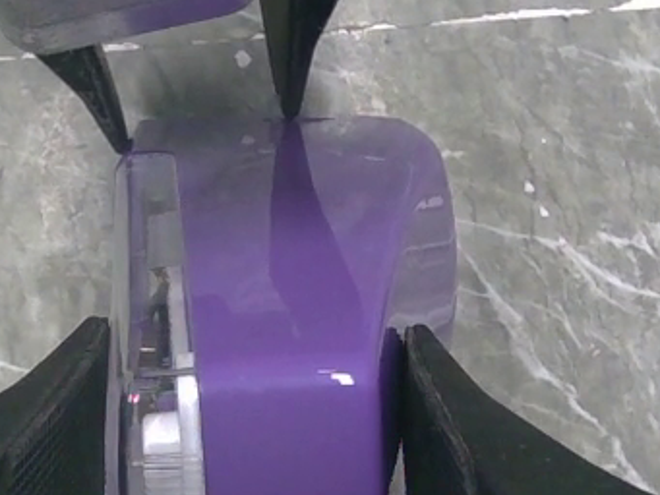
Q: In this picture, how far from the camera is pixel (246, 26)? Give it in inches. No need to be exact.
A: 13
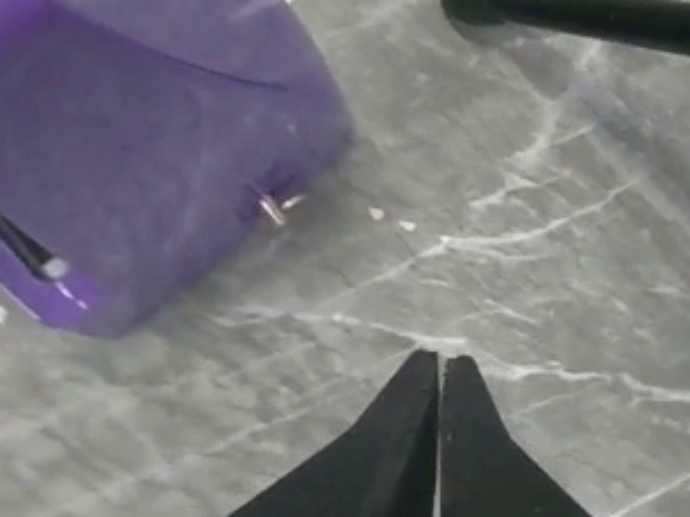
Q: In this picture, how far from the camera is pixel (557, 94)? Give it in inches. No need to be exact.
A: 13
